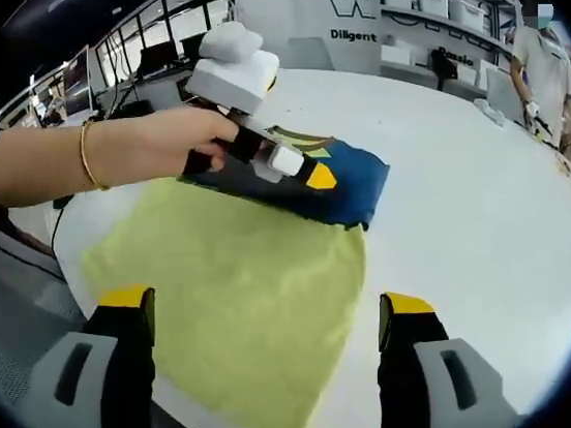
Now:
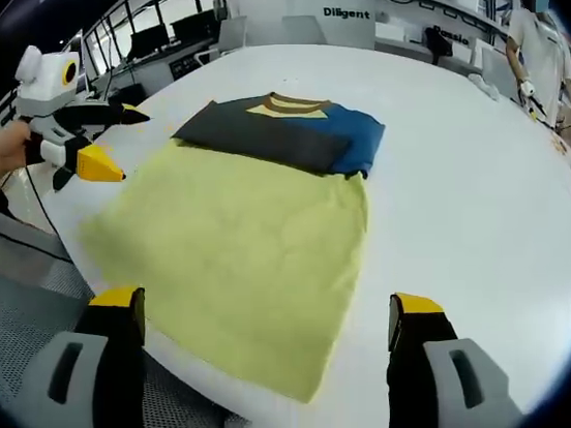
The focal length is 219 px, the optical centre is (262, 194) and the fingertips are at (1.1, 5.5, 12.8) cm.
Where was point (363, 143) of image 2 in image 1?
[366, 188]
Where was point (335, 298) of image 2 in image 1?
[326, 352]
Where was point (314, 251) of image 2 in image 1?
[308, 306]
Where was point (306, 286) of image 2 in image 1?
[298, 340]
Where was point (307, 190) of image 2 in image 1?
[305, 241]
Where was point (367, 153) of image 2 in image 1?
[370, 200]
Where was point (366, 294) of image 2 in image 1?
[358, 343]
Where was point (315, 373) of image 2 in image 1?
[302, 420]
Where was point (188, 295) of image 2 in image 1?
[183, 337]
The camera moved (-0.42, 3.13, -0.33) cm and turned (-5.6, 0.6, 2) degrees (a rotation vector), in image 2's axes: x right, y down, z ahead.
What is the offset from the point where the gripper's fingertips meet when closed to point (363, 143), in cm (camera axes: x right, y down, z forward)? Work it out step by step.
Match in image 1: (366, 188)
Lens distortion: too large to triangulate
Depth by eye ~ 27.6 cm
Right of the camera ~ 14.1 cm
Down from the camera ~ -7.2 cm
Offset = (right, down, depth) - fingertips = (14.1, -7.2, 27.6) - (1.1, 5.5, 12.8) = (13.0, -12.7, 14.8) cm
Would closing now pinch that exact spot? no
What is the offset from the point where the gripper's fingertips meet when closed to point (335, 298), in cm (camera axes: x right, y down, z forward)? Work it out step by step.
Match in image 1: (326, 352)
Lens distortion: too large to triangulate
Depth by eye ~ 16.2 cm
Right of the camera ~ 6.2 cm
Down from the camera ~ 8.7 cm
Offset = (right, down, depth) - fingertips = (6.2, 8.7, 16.2) - (1.1, 5.5, 12.8) = (5.1, 3.2, 3.4) cm
Would closing now pinch that exact spot? no
